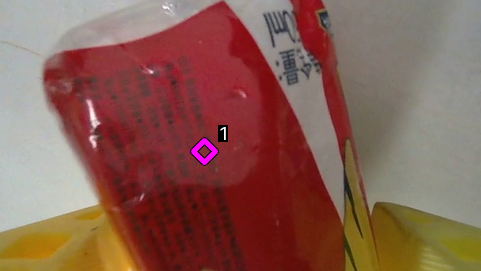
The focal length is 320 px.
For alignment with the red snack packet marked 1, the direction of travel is left.
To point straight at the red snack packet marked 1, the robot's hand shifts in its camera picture up.
